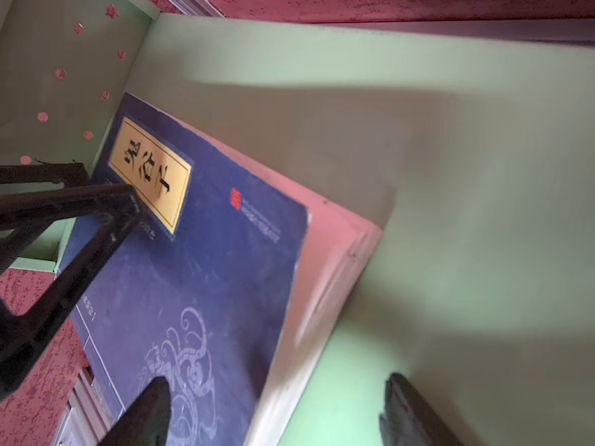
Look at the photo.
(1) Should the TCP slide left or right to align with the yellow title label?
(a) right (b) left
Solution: (b) left
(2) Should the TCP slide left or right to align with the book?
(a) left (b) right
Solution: (a) left
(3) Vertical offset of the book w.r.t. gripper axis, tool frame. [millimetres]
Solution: Up by 6mm.
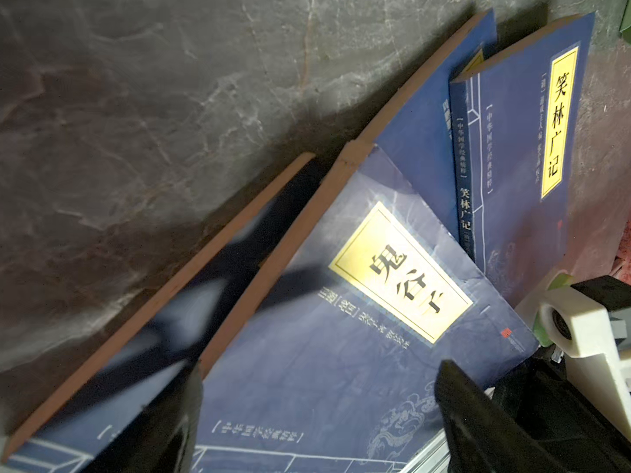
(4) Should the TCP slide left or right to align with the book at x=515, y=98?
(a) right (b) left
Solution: (a) right
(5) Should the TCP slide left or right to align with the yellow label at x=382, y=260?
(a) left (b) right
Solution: (b) right
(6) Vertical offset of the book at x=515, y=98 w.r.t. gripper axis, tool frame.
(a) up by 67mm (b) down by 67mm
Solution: (a) up by 67mm
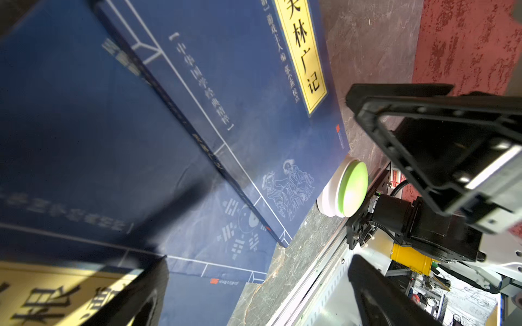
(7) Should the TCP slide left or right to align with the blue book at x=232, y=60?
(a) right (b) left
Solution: (b) left
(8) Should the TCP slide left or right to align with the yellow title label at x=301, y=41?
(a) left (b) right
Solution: (b) right
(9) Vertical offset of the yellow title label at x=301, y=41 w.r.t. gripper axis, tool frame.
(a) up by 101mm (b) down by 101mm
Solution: (a) up by 101mm
